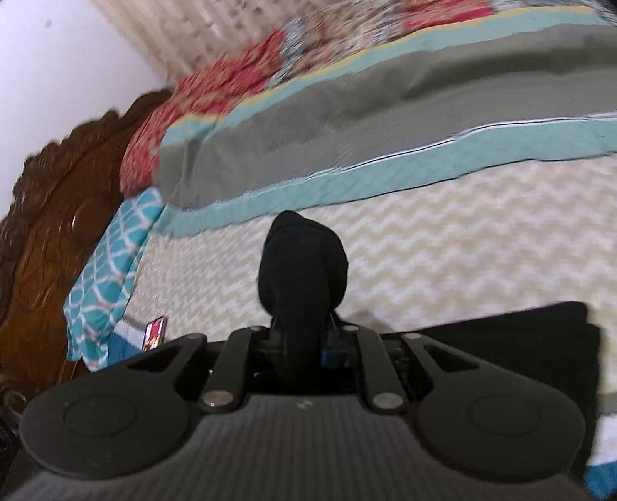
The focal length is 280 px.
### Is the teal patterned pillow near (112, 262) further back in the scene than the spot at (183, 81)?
no

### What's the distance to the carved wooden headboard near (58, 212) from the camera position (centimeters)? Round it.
80 centimeters

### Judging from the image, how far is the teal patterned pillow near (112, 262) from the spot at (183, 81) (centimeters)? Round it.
91 centimeters

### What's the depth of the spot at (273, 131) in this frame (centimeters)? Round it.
69 centimeters

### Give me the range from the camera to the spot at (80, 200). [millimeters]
882 millimeters

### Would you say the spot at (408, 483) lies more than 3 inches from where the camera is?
no

